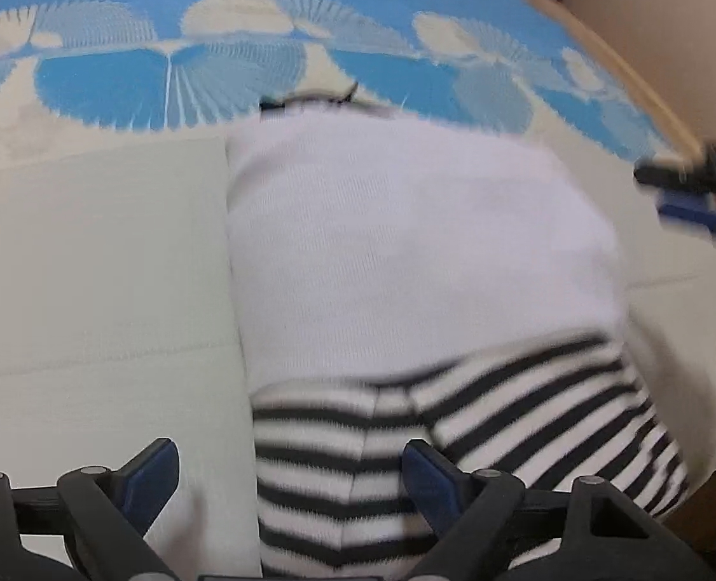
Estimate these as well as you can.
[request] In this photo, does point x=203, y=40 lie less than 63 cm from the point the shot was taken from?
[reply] yep
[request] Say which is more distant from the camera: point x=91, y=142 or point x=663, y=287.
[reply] point x=663, y=287
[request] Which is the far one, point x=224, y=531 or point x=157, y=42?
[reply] point x=157, y=42
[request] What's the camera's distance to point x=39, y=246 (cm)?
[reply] 23.8
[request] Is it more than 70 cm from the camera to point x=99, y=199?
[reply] nope
